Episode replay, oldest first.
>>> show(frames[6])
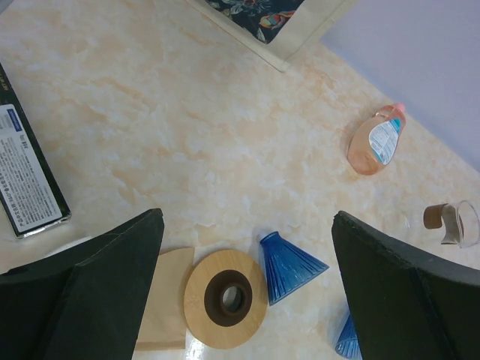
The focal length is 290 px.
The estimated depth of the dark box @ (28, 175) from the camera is 10.8 inches.
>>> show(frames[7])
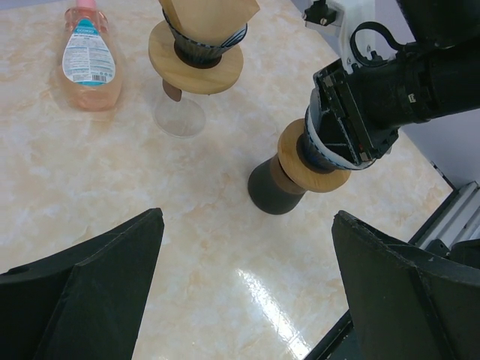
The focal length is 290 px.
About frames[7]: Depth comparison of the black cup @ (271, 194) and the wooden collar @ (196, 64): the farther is the black cup.
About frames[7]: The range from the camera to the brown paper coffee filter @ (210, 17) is 11.6 inches.
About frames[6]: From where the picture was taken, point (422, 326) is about 2.8 inches away.
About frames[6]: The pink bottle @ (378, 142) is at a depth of 21.2 inches.
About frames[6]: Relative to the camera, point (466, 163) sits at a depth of 31.6 inches.
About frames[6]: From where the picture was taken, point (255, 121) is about 18.7 inches away.
